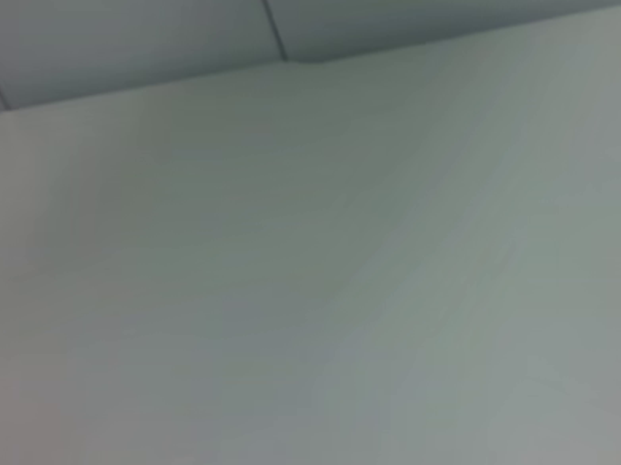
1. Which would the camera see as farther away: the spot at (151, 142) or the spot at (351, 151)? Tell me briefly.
Looks like the spot at (151, 142).
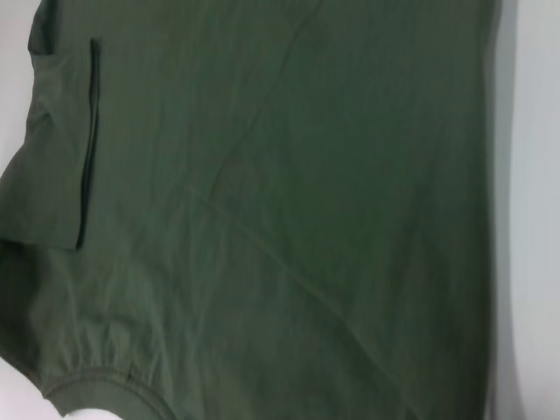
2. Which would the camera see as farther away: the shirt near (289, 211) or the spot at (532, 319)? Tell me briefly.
Looks like the shirt near (289, 211).
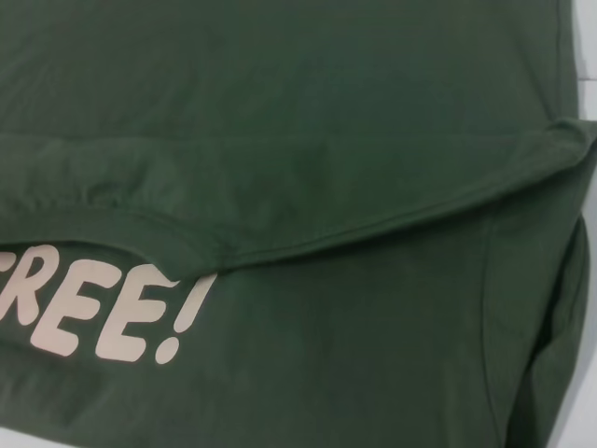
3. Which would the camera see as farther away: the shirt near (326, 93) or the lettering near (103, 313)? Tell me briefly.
Looks like the shirt.
